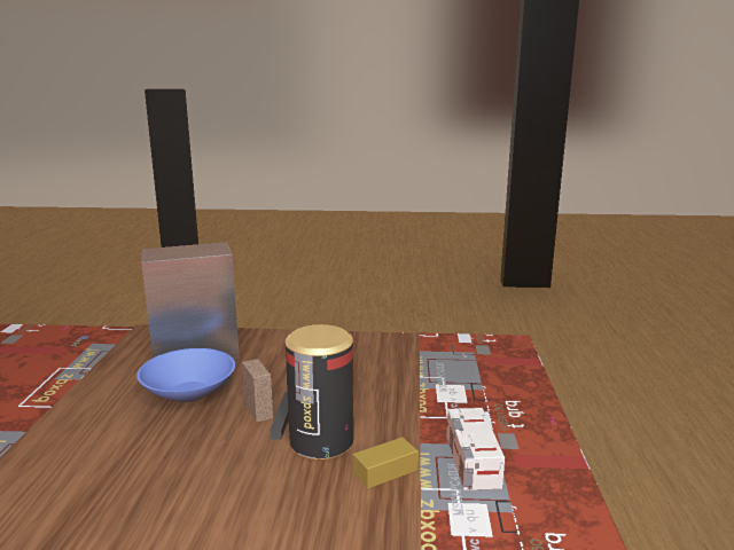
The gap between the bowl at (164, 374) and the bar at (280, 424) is 6.5 centimeters.
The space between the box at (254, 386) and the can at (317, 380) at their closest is 4.2 centimeters.
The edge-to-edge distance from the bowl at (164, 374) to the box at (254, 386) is 2.0 centimeters.
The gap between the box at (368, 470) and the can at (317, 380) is 2.7 centimeters.
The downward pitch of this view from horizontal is 19°.
